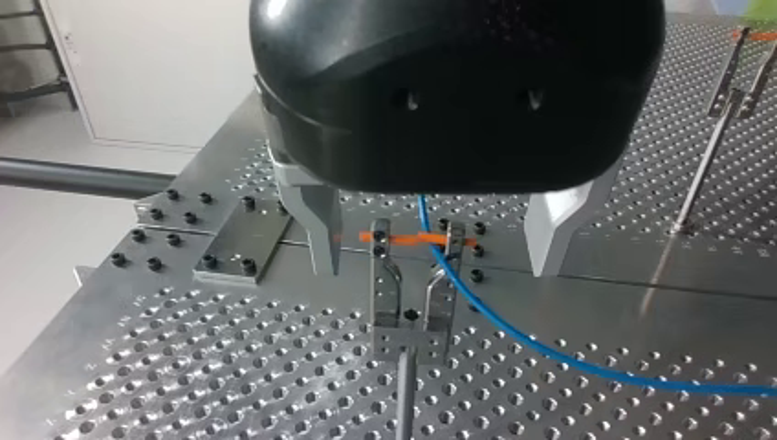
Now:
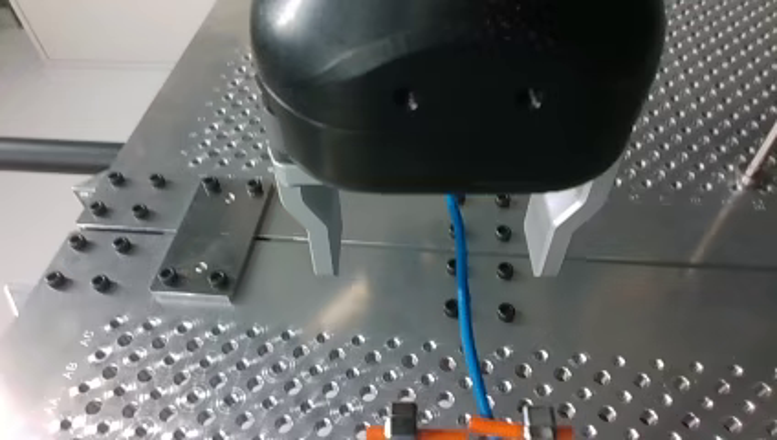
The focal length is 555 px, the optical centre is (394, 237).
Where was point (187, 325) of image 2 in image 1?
[220, 297]
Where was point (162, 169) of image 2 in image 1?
[209, 191]
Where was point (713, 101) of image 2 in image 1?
[657, 171]
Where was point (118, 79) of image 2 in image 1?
[155, 160]
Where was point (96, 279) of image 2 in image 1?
[150, 260]
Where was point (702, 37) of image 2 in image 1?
[654, 128]
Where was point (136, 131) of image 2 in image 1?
[188, 166]
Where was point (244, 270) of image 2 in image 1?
[269, 263]
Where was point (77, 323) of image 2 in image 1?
[133, 290]
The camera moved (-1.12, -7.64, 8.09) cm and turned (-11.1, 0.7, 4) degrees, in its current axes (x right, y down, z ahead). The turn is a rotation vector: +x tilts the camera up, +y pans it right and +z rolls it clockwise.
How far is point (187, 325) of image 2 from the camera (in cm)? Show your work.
In image 1: (220, 297)
Lens distortion: small
With the camera's turn undone = (220, 297) rotated by (11.1, -0.7, -4) degrees = (214, 201)
Parallax in y = 201 − 325 = -124 px
Pixels from centre = 201 − 237 = -36 px
Depth = (focal length × move down − pixels from centre × move ahead) ÷ parallax = (555 × (-7.64) − (-36) × 8.09) ÷ (-124) = (-4240.2 − (-291.24)) ÷ (-124) = -3948.96 ÷ (-124) = 31.8 cm
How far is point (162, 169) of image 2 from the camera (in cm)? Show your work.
In image 1: (209, 191)
Lens distortion: small
With the camera's turn undone = (209, 191) rotated by (11.1, -0.7, -4) degrees = (188, 93)
Parallax in y = 93 − 169 = -76 px
Pixels from centre = 93 − 237 = -144 px
Depth = (focal length × move down − pixels from centre × move ahead) ÷ parallax = (555 × (-7.64) − (-144) × 8.09) ÷ (-76) = (-4240.2 − (-1164.96)) ÷ (-76) = -3075.24 ÷ (-76) = 40.5 cm
